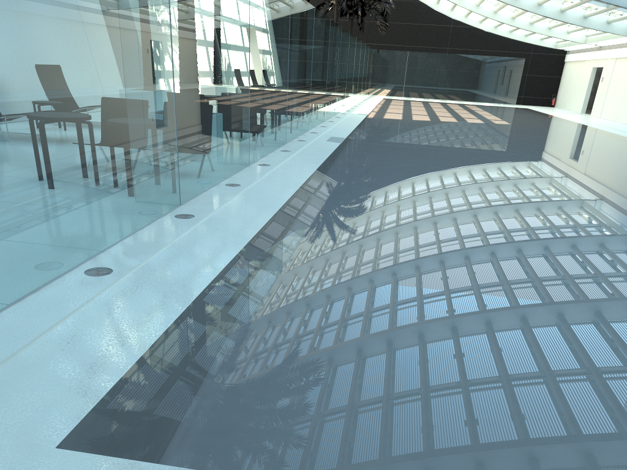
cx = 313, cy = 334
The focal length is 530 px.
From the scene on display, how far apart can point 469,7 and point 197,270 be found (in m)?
29.6

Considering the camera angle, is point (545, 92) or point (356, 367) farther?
point (545, 92)

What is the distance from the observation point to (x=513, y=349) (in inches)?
128

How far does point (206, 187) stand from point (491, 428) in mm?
5041

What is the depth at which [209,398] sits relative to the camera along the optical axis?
8.54 feet

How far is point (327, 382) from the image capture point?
2791 mm

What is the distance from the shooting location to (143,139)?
4.75 metres

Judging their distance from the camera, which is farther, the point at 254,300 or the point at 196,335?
the point at 254,300

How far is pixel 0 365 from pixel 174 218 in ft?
9.66

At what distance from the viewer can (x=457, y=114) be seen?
22.9 metres

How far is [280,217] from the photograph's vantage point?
5.76 meters

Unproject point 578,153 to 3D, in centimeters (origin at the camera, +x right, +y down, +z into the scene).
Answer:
(626, -426, 1259)

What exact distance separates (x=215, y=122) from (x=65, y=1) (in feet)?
10.3

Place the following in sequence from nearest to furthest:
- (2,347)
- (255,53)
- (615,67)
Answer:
(2,347) → (255,53) → (615,67)

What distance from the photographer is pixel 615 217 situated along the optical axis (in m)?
6.70

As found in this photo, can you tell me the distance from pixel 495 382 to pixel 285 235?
287 cm

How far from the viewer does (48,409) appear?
7.98ft

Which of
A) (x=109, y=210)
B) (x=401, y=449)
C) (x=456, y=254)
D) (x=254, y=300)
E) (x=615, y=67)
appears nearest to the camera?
(x=401, y=449)

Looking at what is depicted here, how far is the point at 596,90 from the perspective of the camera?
33621mm

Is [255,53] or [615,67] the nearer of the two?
[255,53]

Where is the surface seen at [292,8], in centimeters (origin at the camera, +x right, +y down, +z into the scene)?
(-38, -609, 997)

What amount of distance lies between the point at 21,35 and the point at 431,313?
3035 mm

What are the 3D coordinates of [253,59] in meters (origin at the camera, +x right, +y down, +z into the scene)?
(-0.88, -4.04, 7.85)
